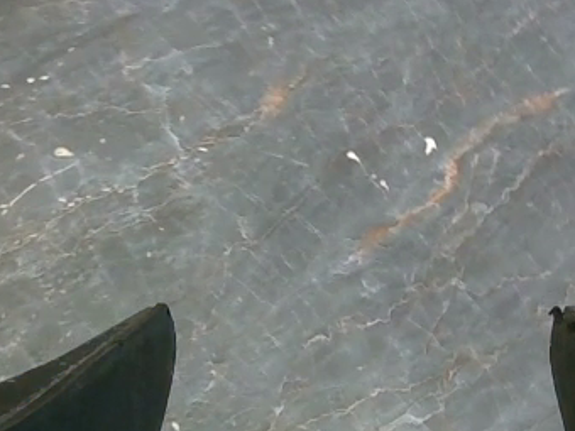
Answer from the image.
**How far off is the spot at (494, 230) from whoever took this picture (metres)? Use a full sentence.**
The z-distance from the camera to the spot at (494, 230) is 0.379 m.

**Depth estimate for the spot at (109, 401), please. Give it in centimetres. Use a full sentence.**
The distance between the lens and the spot at (109, 401) is 11.5 cm.

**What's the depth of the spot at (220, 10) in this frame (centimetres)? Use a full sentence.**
The estimated depth of the spot at (220, 10) from the camera is 40.9 cm.

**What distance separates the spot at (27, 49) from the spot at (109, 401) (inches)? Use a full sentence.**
Measured in 3D, the distance from the spot at (27, 49) to the spot at (109, 401) is 12.9 in.

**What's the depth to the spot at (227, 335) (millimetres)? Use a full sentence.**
Relative to the camera, the spot at (227, 335) sits at a depth of 357 mm.

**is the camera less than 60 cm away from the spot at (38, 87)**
Yes.

